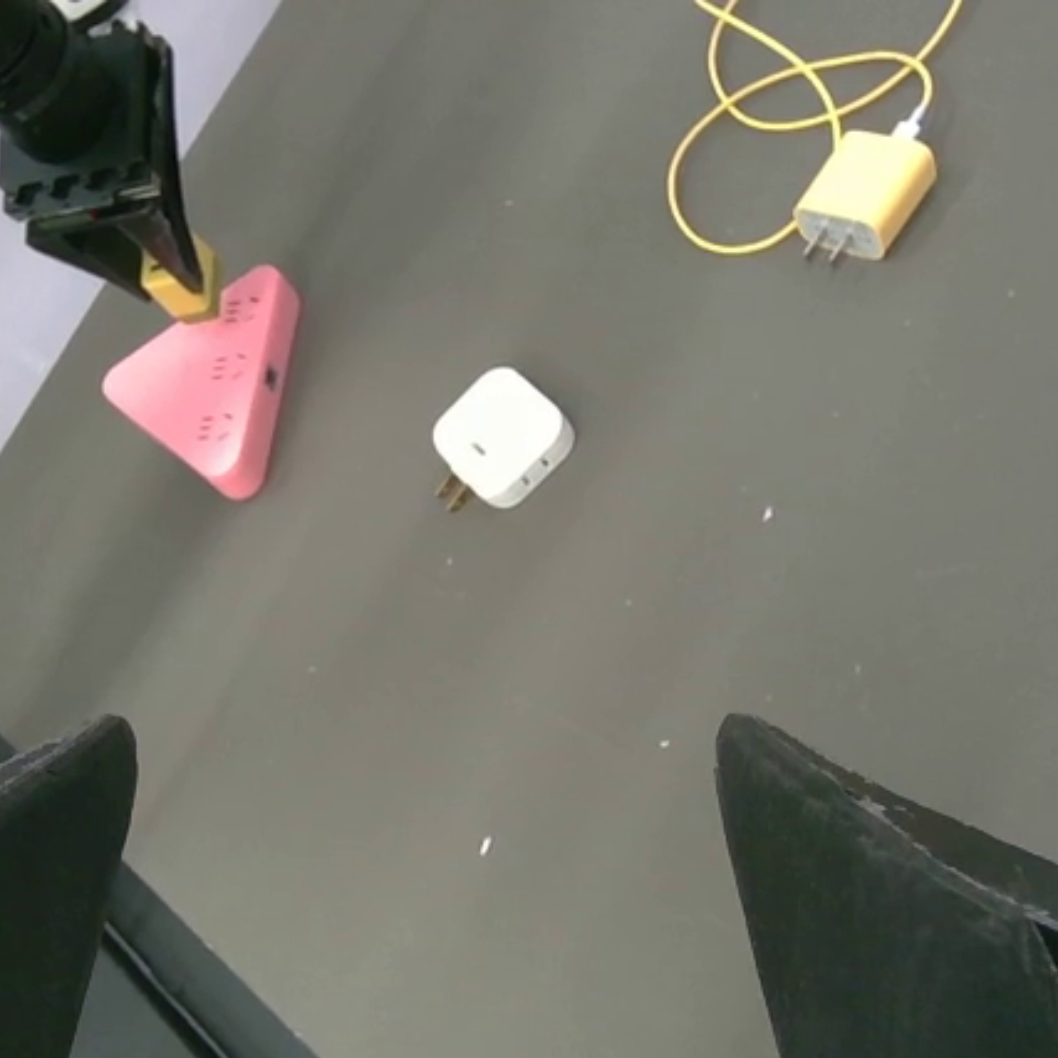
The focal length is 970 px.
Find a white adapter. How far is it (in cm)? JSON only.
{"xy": [501, 439], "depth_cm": 47.9}
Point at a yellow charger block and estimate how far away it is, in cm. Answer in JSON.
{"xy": [875, 179], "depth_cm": 41.3}
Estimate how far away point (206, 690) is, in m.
0.54
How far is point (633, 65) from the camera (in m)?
0.55
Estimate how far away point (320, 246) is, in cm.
63.8
